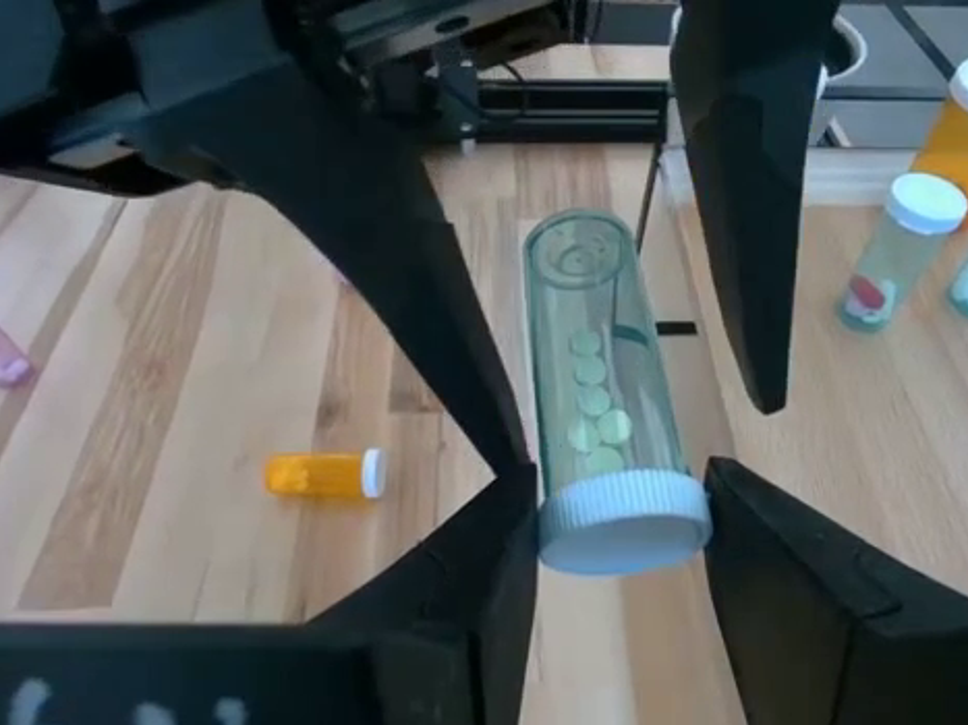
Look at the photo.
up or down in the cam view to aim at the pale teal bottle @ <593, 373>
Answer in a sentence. It has to go up to point at the pale teal bottle @ <593, 373>.
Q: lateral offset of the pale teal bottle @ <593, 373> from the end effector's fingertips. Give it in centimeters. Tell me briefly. For the pale teal bottle @ <593, 373>: 0.4 centimetres to the left.
